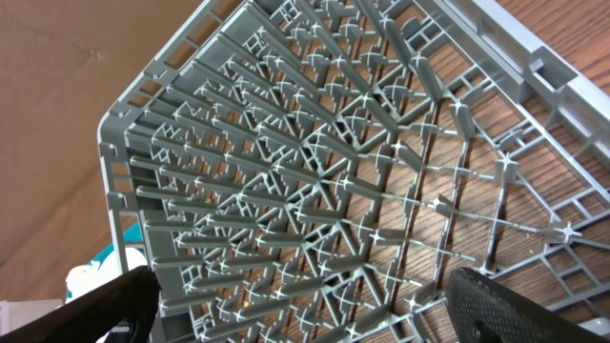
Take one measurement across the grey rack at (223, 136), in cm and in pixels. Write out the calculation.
True span ≈ 56.5 cm
Opposite edges: (103, 171), (589, 171)
Apparent span = 589 − 103 = 486 px
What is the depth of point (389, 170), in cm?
32.9
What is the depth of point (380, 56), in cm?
34.3
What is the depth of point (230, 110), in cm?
46.8
